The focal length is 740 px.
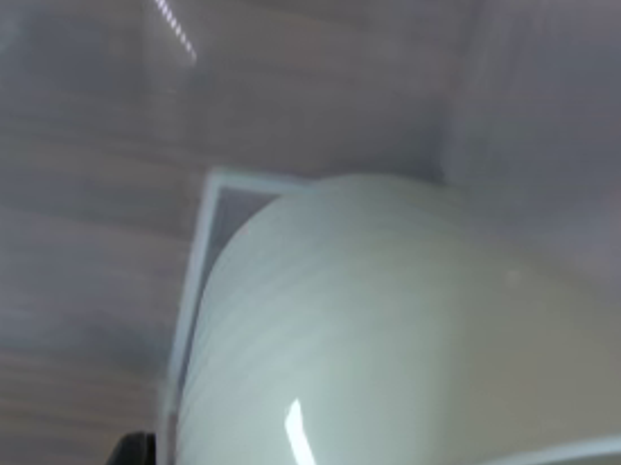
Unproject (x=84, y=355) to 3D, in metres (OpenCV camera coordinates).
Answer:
(-0.065, 0.036, 0.205)

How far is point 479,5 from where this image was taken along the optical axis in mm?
185

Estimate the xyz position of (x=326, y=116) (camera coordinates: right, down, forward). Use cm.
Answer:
(0.3, -2.9, 18.9)

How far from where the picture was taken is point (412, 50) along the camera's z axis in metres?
0.186

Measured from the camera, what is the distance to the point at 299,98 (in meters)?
0.185

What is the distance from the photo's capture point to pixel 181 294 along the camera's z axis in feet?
0.666

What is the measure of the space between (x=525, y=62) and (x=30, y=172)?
0.420ft

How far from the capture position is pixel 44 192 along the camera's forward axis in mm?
180

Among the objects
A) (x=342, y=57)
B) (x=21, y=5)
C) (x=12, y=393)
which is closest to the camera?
(x=21, y=5)

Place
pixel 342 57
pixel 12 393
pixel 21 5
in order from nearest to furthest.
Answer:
pixel 21 5 → pixel 342 57 → pixel 12 393

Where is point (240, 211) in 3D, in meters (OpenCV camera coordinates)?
(-0.019, -0.006, 0.195)

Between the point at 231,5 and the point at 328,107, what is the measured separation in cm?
3.6

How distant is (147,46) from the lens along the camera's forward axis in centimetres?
17.0

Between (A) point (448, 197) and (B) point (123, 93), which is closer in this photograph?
(B) point (123, 93)

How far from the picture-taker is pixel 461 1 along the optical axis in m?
0.183

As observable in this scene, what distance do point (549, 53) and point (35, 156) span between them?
132 millimetres

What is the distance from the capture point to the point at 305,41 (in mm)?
179

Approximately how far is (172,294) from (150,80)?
2.42 inches

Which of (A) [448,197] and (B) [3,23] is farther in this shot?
(A) [448,197]

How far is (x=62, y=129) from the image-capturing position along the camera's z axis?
0.174 m

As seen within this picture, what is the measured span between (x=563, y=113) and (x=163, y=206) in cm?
10.7

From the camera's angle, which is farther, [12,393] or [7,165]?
[12,393]

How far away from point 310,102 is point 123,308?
76 mm
